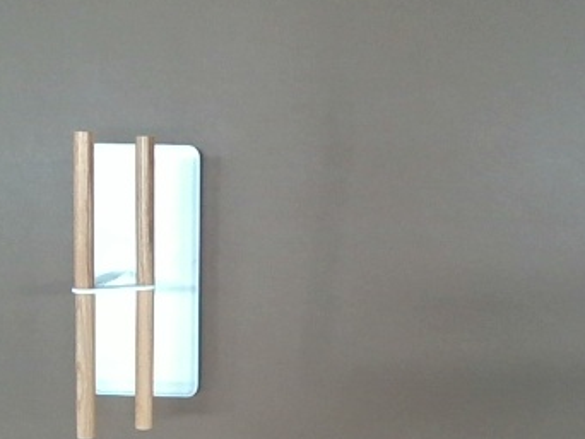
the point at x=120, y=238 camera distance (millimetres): 591
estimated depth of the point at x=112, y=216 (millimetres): 596
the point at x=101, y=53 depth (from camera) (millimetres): 643
